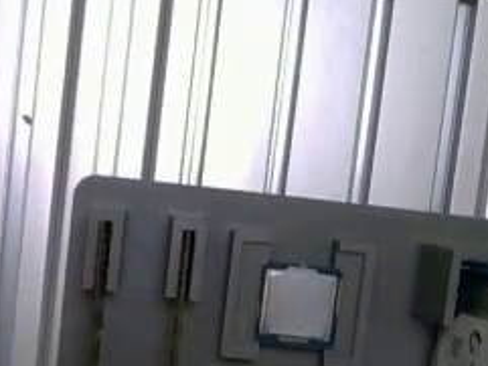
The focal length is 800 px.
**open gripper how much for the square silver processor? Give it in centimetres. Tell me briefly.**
Close to 3.3cm.

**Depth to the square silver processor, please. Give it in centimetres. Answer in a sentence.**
The square silver processor sits about 35.6cm away.

